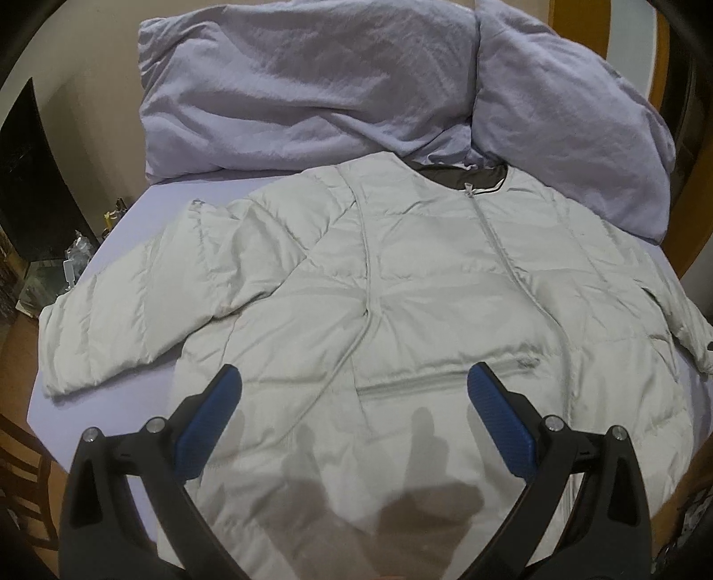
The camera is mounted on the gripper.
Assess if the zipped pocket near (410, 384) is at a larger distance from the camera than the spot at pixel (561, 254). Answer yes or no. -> no
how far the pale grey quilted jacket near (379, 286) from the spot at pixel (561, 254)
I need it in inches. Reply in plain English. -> My estimate is 8.9 inches.
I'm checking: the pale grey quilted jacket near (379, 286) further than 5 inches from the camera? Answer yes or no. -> yes
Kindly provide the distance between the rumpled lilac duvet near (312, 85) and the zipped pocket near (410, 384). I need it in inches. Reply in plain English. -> The distance is about 15.9 inches.
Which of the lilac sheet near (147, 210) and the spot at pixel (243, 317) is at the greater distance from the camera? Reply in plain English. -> The lilac sheet near (147, 210), I'd say.
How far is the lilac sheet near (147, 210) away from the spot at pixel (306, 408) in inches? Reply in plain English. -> I get 17.5 inches.
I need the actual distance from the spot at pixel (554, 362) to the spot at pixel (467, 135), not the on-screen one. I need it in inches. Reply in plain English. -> approx 15.3 inches
